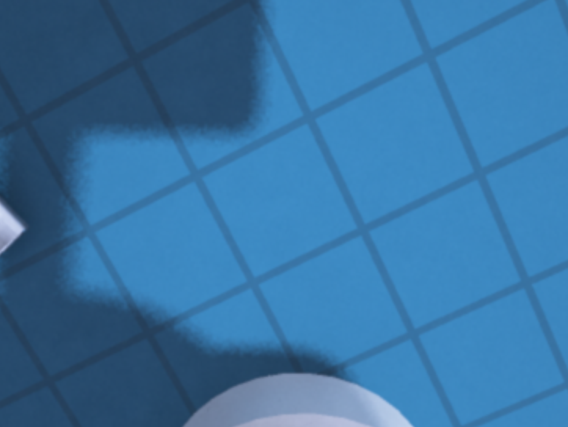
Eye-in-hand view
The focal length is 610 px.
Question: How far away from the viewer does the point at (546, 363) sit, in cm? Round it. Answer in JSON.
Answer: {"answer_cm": 14}

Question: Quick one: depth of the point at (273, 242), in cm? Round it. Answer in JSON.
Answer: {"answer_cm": 14}

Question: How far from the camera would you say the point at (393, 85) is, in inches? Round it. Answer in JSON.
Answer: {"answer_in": 5}

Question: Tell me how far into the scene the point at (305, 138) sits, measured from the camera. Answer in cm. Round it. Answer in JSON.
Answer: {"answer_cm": 13}

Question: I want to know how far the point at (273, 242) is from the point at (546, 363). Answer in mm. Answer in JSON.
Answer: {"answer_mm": 70}

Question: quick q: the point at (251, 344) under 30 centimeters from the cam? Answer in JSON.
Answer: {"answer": true}

